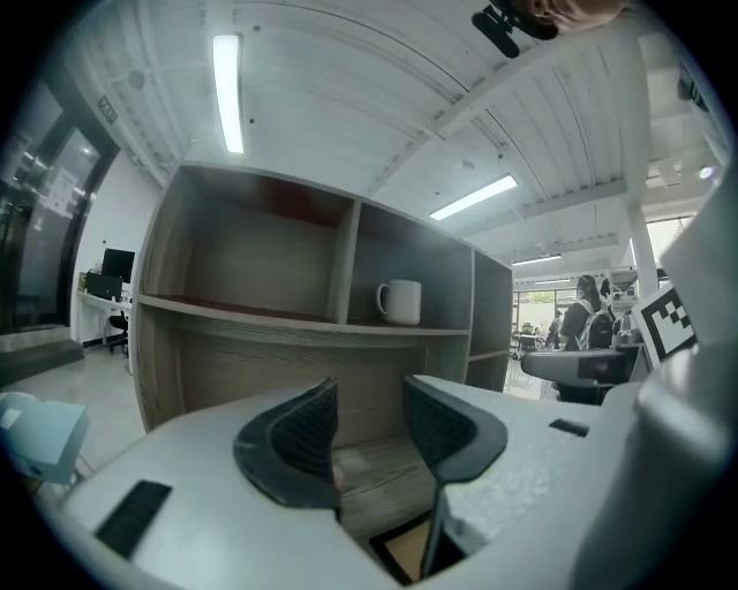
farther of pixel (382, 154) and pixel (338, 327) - Pixel (382, 154).
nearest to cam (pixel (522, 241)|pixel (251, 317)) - Pixel (251, 317).
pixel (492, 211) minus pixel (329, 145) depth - 0.76 meters.
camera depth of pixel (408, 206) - 2.77 meters.
